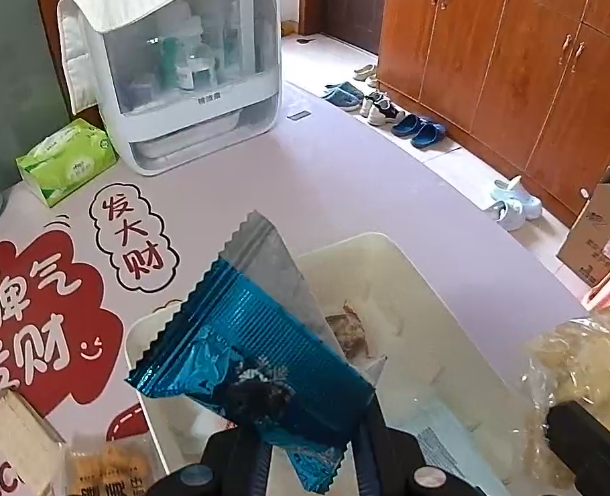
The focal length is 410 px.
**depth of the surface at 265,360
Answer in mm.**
87mm

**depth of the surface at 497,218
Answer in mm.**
1463mm

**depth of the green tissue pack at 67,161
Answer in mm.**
482mm

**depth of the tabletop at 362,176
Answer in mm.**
537mm

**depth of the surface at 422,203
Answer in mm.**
507mm

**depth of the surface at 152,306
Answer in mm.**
390mm

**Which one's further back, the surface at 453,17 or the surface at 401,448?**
the surface at 453,17

